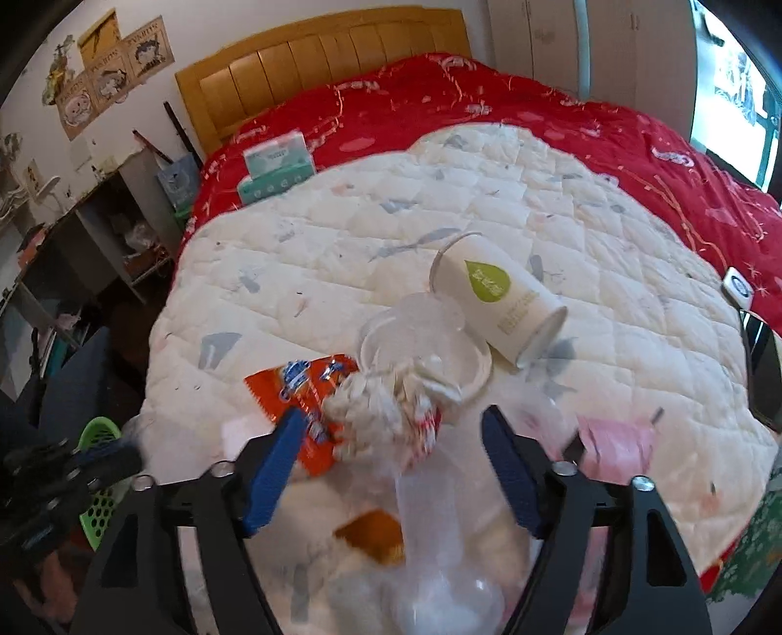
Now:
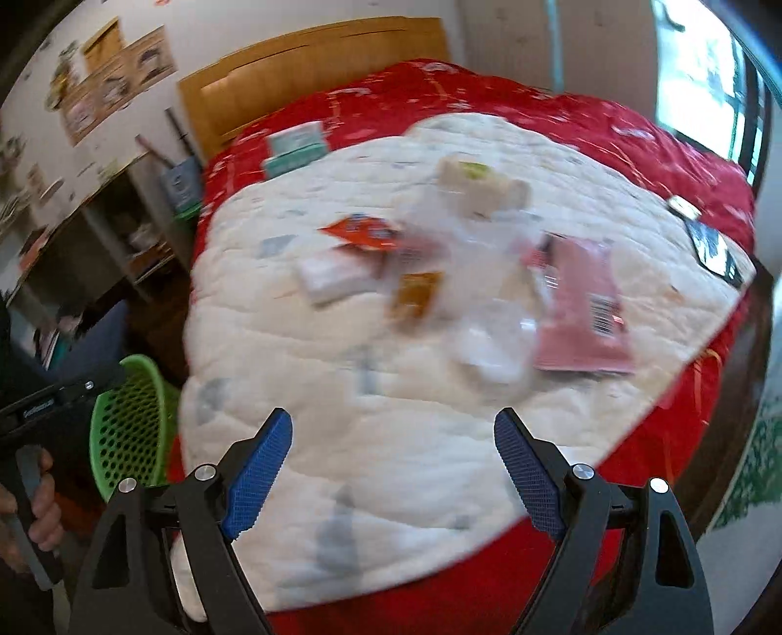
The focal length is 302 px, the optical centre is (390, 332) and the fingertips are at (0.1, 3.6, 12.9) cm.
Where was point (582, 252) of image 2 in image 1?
[614, 473]
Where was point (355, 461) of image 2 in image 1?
out of view
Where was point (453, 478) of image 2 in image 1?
out of view
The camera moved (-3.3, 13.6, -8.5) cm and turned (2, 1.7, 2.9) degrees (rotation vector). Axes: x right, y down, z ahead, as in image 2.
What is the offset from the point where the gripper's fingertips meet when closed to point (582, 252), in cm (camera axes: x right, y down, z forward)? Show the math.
Same point in image 1: (614, 473)
Lens distortion: too large to triangulate
Depth by eye ≈ 19.4 cm
Right of the camera ≈ 15.0 cm
Down from the camera ≈ -6.3 cm
From the fingertips = (right, down, depth) - fingertips = (15.0, -6.3, 19.4) - (0.1, 3.6, 12.9) = (14.9, -9.9, 6.5) cm
Between the fingers? no
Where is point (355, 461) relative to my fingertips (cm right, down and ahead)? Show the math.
Same point in image 1: out of view, so can't triangulate
Depth by eye ≈ 15.5 cm
Right of the camera ≈ -1.9 cm
Down from the camera ≈ 7.1 cm
From the fingertips = (right, down, depth) - fingertips = (-1.9, 7.1, 15.5) - (0.1, 3.6, 12.9) = (-2.0, 3.5, 2.6) cm
Between the fingers? no
